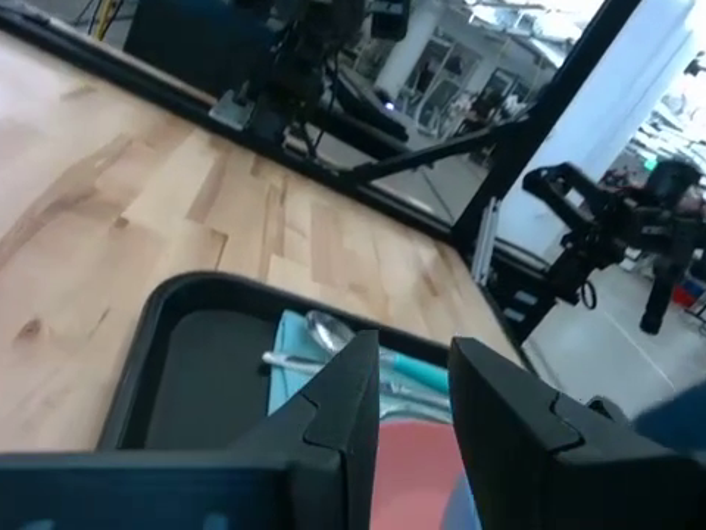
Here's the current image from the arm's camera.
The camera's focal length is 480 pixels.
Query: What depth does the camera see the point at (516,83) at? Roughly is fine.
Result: ~431 cm
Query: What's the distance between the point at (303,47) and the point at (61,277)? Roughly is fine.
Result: ~46 cm
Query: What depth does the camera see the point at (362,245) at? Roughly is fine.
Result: ~54 cm
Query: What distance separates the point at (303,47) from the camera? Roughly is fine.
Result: ~63 cm
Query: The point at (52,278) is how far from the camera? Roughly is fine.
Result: ~28 cm
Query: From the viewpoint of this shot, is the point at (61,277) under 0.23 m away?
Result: no
